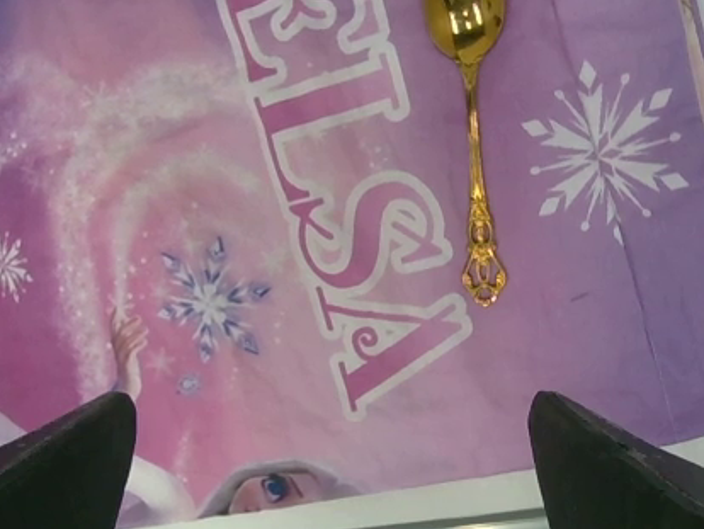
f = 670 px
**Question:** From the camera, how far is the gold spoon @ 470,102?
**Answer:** Approx. 30.5 centimeters

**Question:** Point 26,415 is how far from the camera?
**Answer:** Approx. 39.9 centimeters

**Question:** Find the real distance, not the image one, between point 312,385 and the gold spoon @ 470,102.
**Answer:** Approx. 16.1 centimeters

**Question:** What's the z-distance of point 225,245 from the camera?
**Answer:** Approx. 34.6 centimeters

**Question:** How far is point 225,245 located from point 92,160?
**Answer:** Approx. 8.5 centimeters

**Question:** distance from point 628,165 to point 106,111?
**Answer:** Approx. 25.7 centimeters

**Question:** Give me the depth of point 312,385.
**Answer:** Approx. 34.9 centimeters

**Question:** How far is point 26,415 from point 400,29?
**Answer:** Approx. 31.1 centimeters

